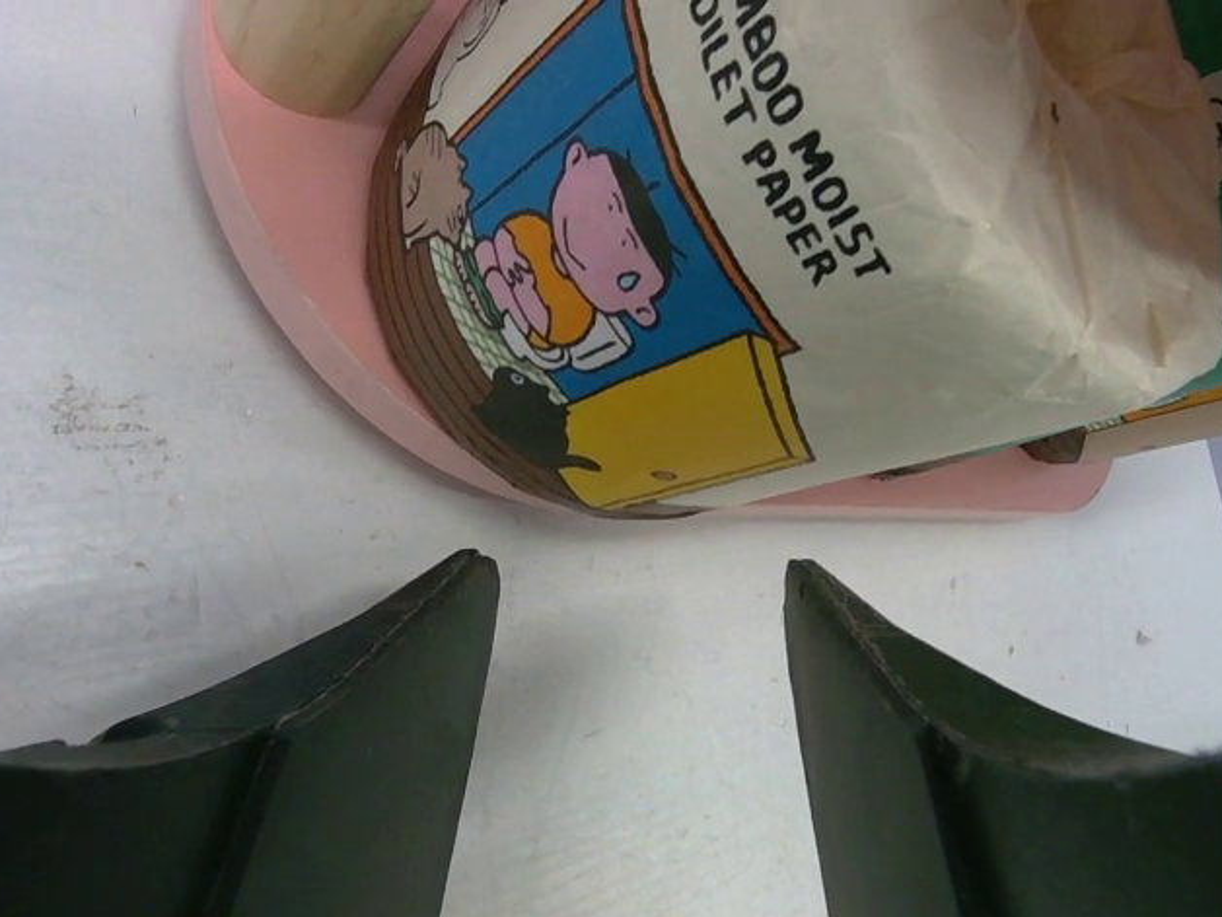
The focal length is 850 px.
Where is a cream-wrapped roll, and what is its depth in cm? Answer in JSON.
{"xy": [810, 228], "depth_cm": 9.5}
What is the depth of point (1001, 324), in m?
0.096
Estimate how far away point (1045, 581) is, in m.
0.373
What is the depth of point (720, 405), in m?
0.123
